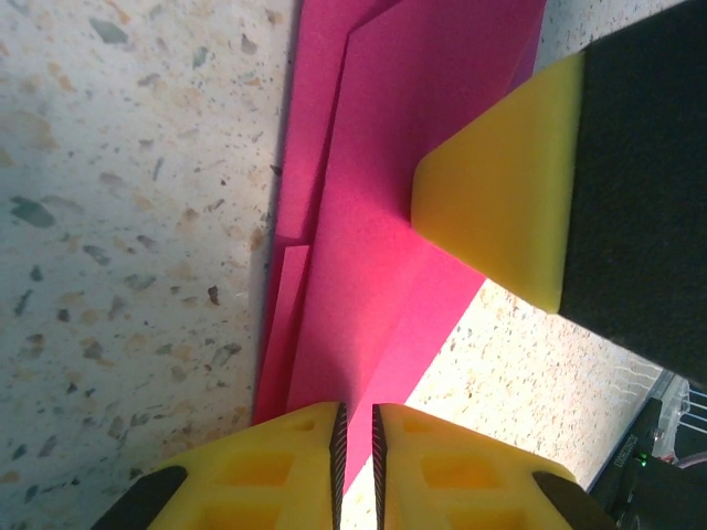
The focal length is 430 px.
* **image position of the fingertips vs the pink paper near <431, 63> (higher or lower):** lower
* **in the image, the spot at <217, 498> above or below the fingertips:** below
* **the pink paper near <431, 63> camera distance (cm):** 9.6
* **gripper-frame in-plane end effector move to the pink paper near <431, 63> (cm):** right 1.5; up 6.9
